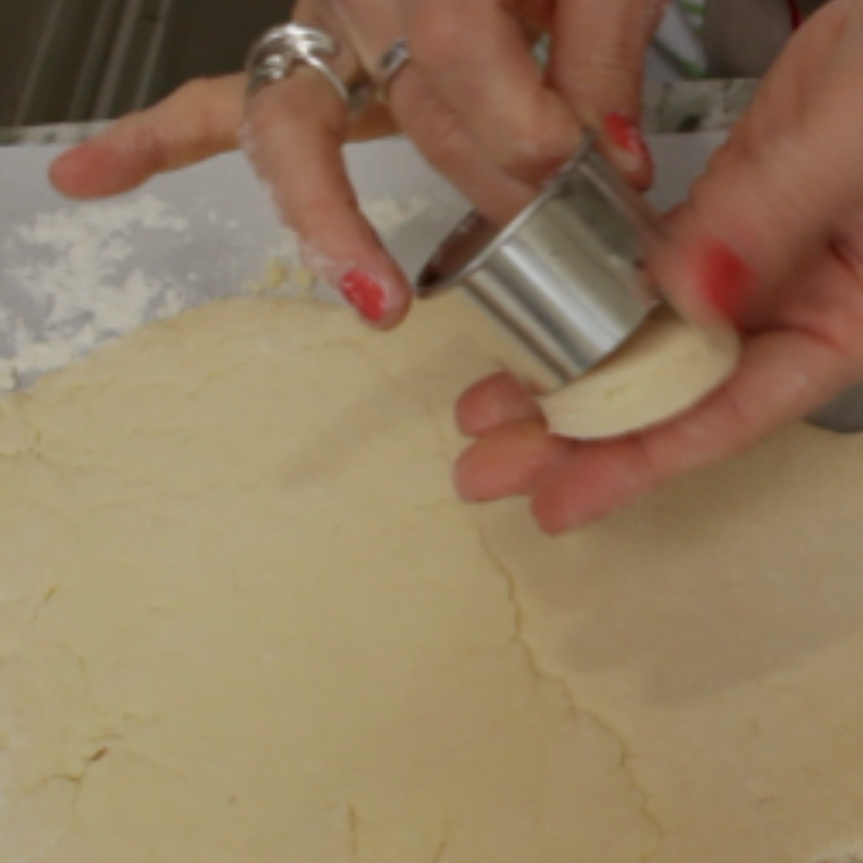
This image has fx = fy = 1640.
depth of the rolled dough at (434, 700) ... 0.484 metres
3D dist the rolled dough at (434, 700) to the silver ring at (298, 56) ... 0.186 metres
